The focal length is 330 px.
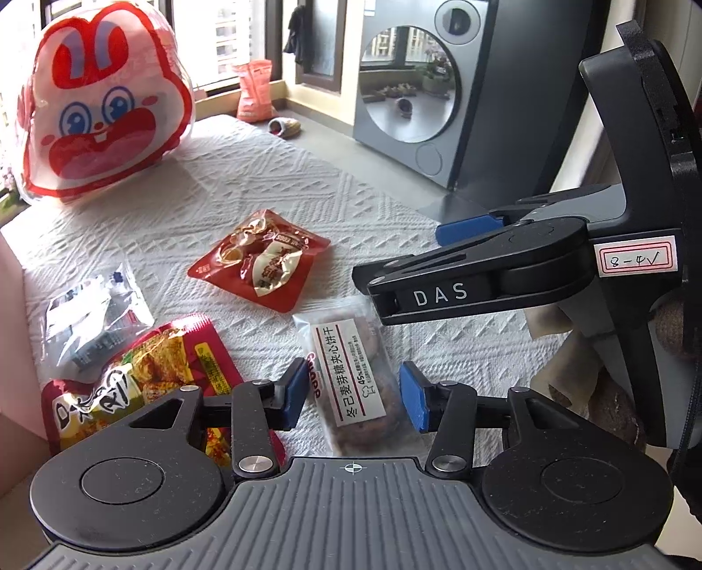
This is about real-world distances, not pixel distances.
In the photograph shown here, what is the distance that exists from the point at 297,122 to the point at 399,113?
0.62 meters

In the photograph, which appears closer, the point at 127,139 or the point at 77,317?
the point at 77,317

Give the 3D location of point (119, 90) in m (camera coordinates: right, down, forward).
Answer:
(-0.226, -0.194, 0.214)

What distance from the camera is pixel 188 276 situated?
184 millimetres

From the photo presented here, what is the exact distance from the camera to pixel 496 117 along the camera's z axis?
0.94m

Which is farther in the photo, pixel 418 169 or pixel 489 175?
pixel 418 169

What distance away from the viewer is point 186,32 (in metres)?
1.27

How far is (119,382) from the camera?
13.0 centimetres

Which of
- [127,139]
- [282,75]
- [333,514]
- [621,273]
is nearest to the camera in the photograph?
[333,514]

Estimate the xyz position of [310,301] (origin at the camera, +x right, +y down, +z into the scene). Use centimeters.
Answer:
(-2.5, 0.7, 19.7)

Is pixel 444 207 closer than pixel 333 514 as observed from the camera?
No

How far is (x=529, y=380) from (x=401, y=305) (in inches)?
4.27

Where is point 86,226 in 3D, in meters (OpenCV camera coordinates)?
(-0.249, -0.059, 0.230)

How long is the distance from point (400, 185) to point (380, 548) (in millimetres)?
1375

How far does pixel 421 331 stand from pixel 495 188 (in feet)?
3.65

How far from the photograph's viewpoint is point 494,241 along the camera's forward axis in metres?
0.12

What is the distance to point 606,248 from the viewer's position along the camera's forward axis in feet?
0.27

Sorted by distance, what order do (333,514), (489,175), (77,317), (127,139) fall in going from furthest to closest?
(489,175)
(127,139)
(77,317)
(333,514)

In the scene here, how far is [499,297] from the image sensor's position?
0.334ft

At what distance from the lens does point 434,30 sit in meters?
0.89

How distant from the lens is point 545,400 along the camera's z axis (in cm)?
8.2

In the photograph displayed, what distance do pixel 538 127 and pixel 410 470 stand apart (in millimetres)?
1133

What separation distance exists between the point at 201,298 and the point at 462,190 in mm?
1228
